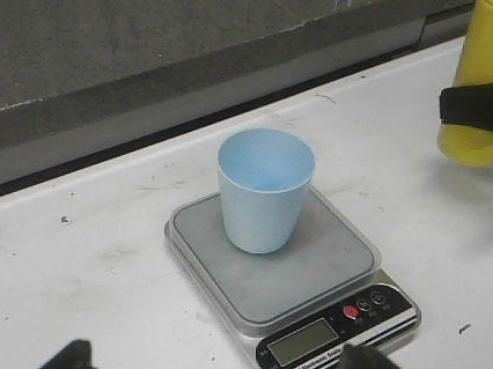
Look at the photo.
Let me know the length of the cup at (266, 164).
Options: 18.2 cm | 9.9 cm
9.9 cm
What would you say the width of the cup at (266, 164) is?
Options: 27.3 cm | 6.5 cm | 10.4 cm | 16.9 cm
6.5 cm
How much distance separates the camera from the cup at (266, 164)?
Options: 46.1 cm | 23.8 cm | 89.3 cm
46.1 cm
